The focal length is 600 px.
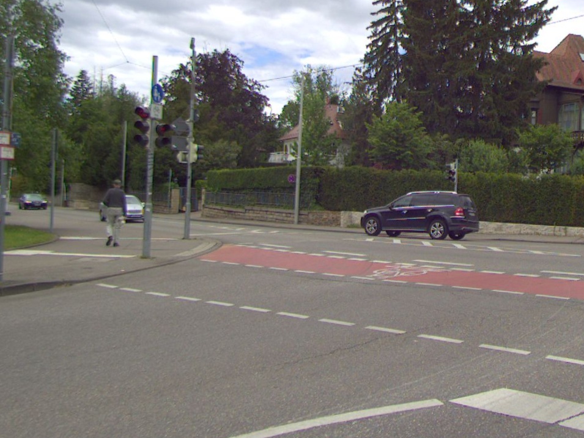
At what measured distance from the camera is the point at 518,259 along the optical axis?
1237cm

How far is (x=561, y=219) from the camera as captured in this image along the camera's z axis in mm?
25684

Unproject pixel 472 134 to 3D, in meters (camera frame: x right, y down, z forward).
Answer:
(12.51, -5.60, 40.25)

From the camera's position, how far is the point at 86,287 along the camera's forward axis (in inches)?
390

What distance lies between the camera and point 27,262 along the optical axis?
40.0 ft

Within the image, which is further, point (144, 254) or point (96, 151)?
point (96, 151)

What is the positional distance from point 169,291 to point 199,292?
1.52 feet

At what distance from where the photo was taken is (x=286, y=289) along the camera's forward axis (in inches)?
363

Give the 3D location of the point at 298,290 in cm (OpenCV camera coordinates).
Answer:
(13, 100, 902)

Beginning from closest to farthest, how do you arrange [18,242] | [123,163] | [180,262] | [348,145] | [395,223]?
[180,262], [18,242], [395,223], [123,163], [348,145]

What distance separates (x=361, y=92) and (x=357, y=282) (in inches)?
2348

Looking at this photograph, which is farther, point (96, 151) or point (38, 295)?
point (96, 151)

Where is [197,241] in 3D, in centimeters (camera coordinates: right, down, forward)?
(-245, 56, 1679)

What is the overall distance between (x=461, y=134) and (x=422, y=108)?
130 inches

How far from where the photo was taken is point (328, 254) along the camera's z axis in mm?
13873

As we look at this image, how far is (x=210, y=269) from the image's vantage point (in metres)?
11.6

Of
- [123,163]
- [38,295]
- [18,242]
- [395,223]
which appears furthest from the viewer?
[123,163]

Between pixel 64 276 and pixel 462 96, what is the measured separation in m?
33.5

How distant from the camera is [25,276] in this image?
10.4 meters

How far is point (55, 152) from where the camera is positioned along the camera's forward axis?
2271cm

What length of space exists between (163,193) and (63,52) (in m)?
30.3

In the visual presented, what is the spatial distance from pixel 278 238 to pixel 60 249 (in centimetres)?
606

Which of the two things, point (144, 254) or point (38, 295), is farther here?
point (144, 254)
